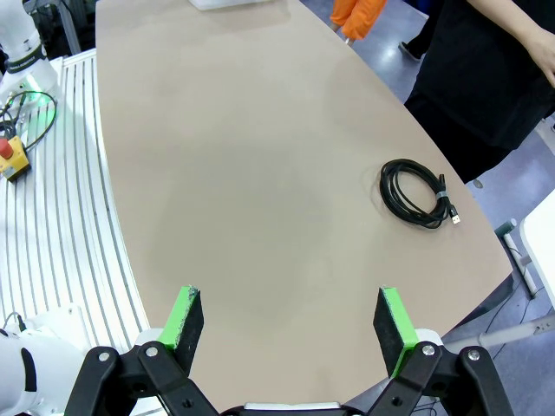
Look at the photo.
The difference in camera distance, the point at (44, 76) minus the coil @ (418, 193), is 0.15 m.
The photo places the point at (100, 209) at a depth of 0.57 m.
Comparing how far the point at (520, 263) and the point at (336, 206) are from the camera, the nearer is the point at (336, 206).
From the lens, the point at (379, 380) is about 0.36 m away.
The 3D distance between the coil @ (418, 193) and the point at (122, 282) comes to 0.56 m.
Judging by eye, the point at (146, 65) is 0.58 m from the camera.
The direct distance between the point at (146, 65) and the point at (44, 76) works out to 0.41 m.
